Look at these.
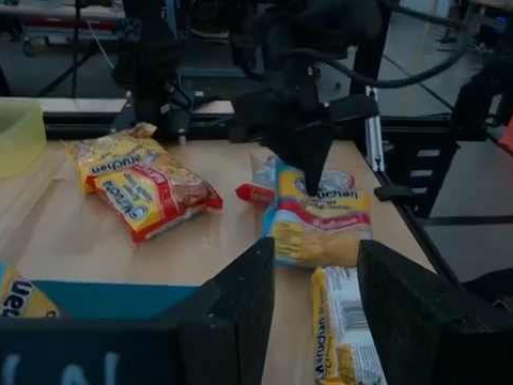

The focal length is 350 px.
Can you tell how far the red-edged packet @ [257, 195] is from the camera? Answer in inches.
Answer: 18.0in
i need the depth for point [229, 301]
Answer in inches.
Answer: 2.6in
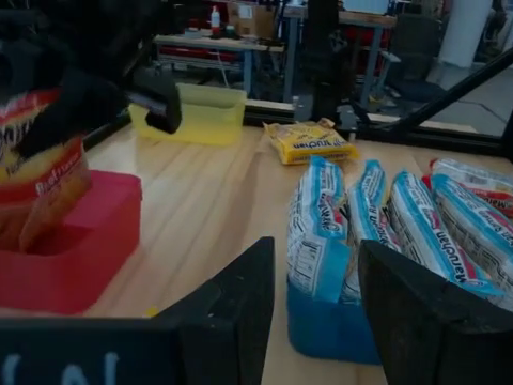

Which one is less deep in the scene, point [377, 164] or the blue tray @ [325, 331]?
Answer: the blue tray @ [325, 331]
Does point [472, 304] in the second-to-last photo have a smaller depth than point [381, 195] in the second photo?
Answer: yes
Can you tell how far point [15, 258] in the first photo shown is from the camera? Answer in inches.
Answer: 15.2in
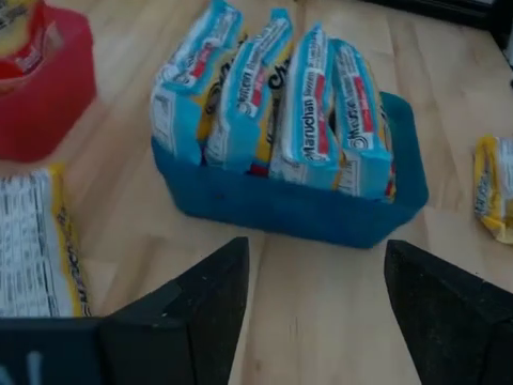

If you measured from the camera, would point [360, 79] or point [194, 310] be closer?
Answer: point [194, 310]
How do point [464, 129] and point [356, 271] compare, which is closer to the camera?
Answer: point [356, 271]
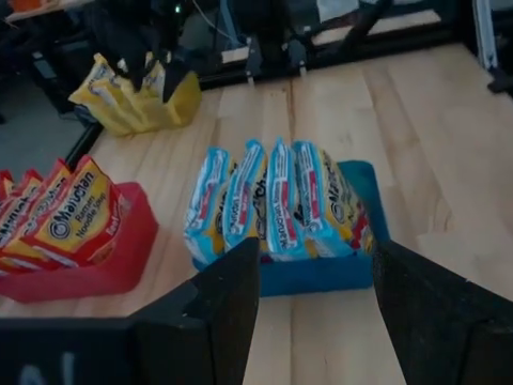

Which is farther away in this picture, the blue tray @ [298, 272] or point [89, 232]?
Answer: point [89, 232]
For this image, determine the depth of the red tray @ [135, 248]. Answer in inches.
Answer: 16.8in
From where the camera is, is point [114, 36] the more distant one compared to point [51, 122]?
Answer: no
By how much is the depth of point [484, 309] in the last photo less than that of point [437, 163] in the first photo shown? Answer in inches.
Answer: 24.2in
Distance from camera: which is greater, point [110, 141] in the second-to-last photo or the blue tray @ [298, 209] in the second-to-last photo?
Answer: point [110, 141] in the second-to-last photo
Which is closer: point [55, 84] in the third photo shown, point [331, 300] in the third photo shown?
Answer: point [331, 300] in the third photo shown
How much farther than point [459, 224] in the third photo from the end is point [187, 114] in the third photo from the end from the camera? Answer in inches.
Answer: 12.8in
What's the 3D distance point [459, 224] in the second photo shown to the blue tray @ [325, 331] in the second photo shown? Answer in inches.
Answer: 5.2in
